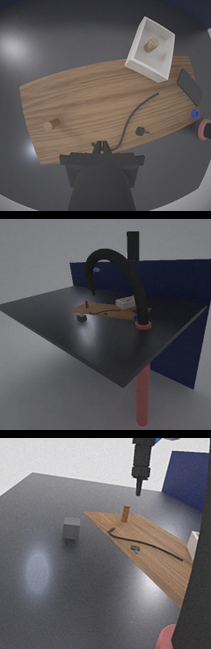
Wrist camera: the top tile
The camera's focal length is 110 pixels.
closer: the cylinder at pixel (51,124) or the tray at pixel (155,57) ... The cylinder.
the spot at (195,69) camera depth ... 307 millimetres.
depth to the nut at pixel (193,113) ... 294 millimetres.
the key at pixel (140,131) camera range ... 284 millimetres.
